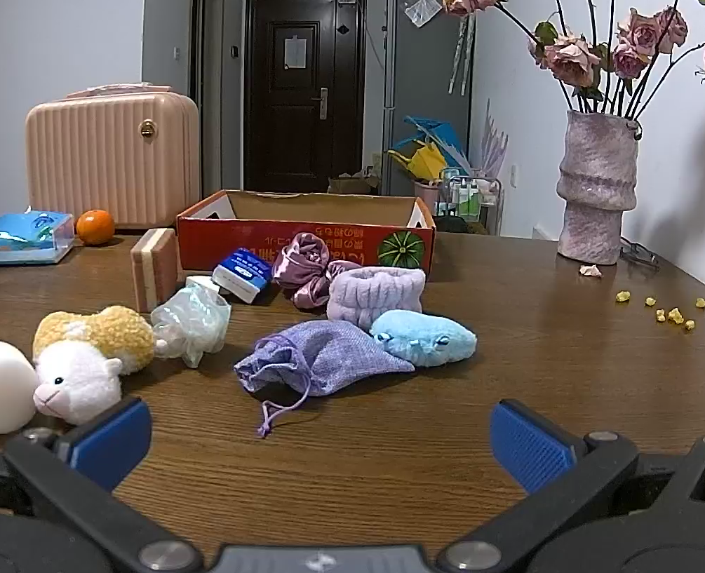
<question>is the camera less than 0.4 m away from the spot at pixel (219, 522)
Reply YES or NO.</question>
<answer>YES.</answer>
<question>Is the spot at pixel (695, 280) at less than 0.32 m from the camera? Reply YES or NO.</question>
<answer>NO.</answer>
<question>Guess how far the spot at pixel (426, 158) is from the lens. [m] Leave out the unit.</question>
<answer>2.892</answer>
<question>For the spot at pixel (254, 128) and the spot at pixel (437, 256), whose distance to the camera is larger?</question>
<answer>spot at pixel (254, 128)</answer>
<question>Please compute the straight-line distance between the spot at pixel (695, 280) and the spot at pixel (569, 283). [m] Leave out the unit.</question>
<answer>0.268</answer>
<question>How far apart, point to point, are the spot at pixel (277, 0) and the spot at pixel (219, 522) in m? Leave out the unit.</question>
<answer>5.221</answer>
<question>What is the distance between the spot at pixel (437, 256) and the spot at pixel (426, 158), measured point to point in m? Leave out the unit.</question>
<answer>2.250</answer>
